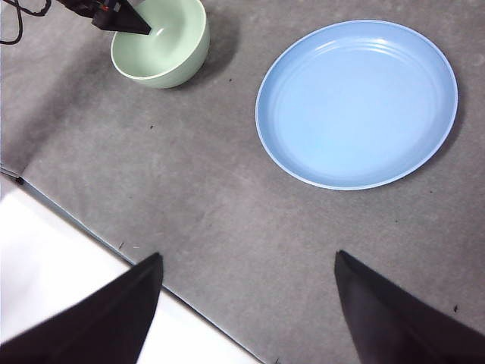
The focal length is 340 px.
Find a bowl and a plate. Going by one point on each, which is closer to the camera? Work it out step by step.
Bowl: at (161, 42), depth ≈ 50.7 cm
Plate: at (356, 103), depth ≈ 37.4 cm
Depths: 37.4 < 50.7
Answer: plate
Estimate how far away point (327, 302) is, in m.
0.32
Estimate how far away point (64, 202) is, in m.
0.46
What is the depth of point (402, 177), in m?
0.32
